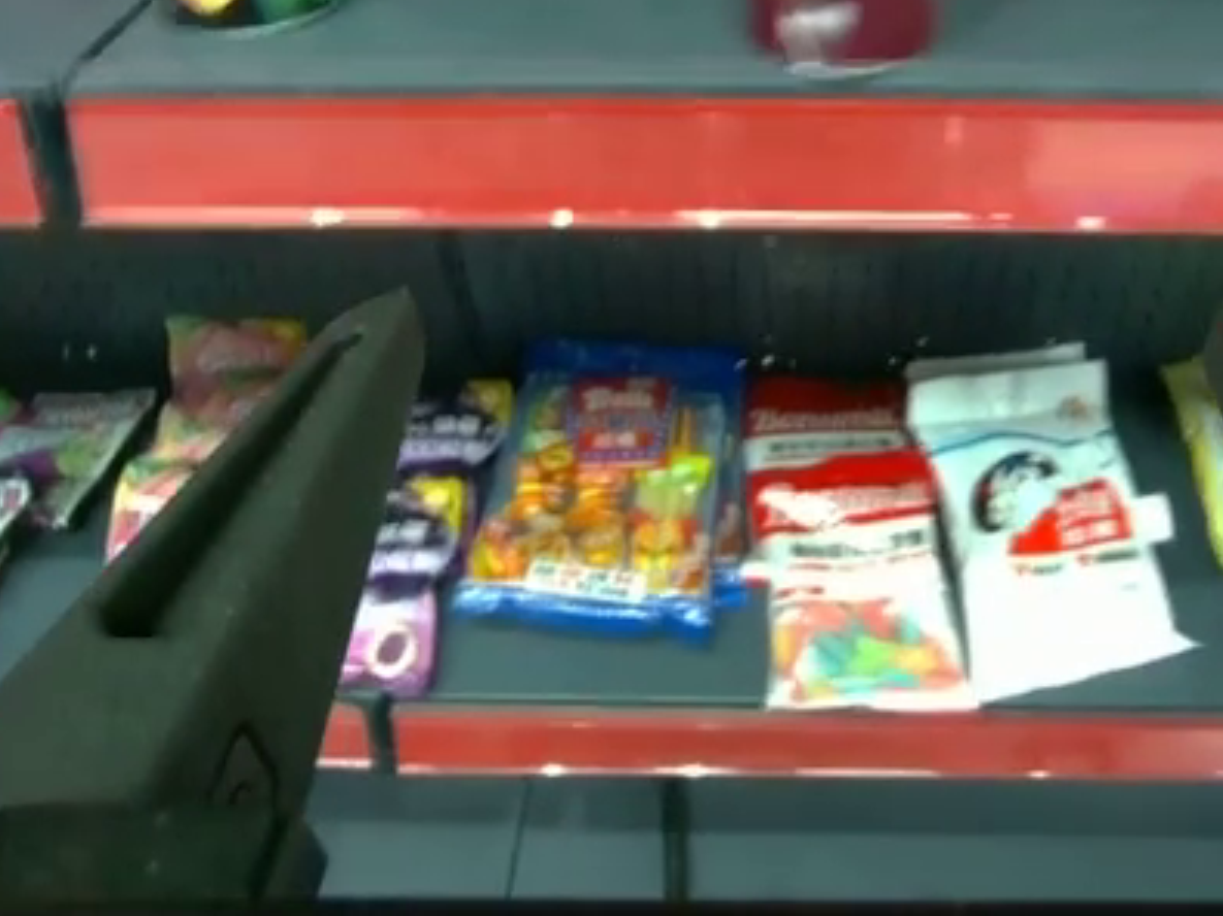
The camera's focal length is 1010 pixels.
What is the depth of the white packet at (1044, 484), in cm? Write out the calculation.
Physical span ≈ 21.3 cm
Edges: (1017, 370), (1090, 677)
Span in the image = √((1090 - 1017)² + (677 - 370)²) = 316 px
Distance from the camera = focal length × physical span / span in the image = 1010 × 21.3 / 316 = 68.1 cm
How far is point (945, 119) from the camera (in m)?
0.307
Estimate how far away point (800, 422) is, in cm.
74.5
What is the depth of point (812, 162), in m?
0.313
